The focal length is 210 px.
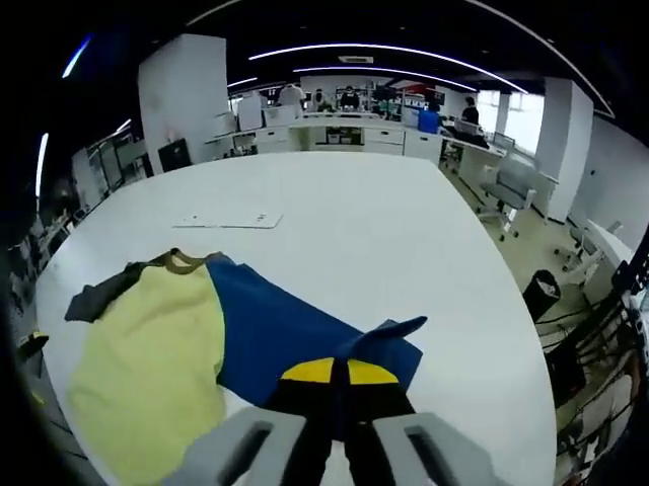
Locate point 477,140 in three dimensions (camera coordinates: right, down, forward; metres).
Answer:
(1.531, -1.288, 1.653)

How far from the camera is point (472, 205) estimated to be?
2.112m

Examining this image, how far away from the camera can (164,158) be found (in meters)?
1.763

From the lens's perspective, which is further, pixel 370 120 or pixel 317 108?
pixel 317 108

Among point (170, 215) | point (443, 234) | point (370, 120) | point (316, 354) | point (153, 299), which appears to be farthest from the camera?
point (370, 120)

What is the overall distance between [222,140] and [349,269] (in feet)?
9.819

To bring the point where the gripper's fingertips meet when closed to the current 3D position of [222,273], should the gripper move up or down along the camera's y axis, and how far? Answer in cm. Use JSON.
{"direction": "up", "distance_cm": 3.5}

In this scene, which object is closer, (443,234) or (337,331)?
(337,331)

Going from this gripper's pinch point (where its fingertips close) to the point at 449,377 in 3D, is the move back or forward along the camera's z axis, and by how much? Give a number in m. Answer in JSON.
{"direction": "forward", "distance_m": 0.054}

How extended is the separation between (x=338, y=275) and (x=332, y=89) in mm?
5950

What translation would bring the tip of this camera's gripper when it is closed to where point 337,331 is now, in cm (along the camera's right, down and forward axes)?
(-0.8, 2.5, 10.3)

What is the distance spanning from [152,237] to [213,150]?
8.376ft

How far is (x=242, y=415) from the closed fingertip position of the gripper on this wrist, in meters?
0.087

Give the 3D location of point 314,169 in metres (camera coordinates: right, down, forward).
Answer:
(-0.063, -0.292, 0.645)

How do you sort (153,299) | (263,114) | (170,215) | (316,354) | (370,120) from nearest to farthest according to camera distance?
(316,354), (153,299), (170,215), (263,114), (370,120)

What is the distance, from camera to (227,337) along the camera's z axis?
0.707 ft

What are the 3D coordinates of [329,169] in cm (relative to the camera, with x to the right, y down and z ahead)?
(-1.7, -28.8, 63.8)

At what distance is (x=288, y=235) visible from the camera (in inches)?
14.72

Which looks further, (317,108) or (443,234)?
(317,108)

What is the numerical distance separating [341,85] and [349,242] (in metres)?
5.903

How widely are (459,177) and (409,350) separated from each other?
350.0 centimetres

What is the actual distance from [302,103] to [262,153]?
7.882 ft

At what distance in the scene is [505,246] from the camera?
1578 mm

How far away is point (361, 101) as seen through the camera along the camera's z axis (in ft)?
13.762

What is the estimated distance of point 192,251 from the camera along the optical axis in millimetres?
345

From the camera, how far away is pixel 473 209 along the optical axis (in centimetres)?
204.3

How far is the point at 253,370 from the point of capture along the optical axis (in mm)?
191
